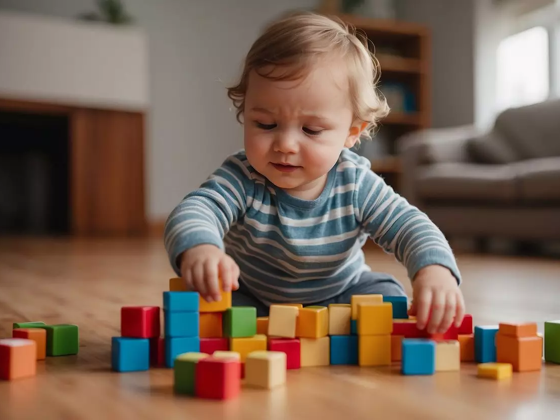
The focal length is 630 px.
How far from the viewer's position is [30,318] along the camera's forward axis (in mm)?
1208

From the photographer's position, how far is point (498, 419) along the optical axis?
1.95ft

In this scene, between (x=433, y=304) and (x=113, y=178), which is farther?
(x=113, y=178)

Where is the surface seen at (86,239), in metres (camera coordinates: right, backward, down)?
(-1.31, -4.29, 0.20)

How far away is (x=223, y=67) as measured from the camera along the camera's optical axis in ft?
17.6

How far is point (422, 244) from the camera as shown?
907mm

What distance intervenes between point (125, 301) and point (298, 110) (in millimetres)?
756

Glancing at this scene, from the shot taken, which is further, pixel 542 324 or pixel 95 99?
pixel 95 99

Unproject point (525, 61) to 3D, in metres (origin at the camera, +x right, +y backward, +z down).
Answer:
(1.76, -4.51, -1.06)

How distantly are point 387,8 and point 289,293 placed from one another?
484 centimetres

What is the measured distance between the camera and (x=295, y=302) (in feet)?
3.76

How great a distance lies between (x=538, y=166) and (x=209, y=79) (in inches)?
121

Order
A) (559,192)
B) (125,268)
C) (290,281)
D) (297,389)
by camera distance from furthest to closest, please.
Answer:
(559,192) → (125,268) → (290,281) → (297,389)

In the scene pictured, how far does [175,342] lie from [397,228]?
40 cm

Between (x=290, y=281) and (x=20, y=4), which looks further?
(x=20, y=4)

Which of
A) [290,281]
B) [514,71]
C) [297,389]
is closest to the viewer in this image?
[297,389]

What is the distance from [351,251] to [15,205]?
4597 mm

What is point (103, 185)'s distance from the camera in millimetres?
4892

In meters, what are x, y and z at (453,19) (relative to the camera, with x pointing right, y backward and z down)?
(1.34, -4.88, -1.47)

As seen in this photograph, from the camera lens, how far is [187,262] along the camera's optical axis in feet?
2.61

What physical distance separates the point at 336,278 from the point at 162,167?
14.1 ft

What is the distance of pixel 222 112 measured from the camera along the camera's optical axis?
5386mm

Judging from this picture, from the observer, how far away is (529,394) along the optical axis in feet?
2.25
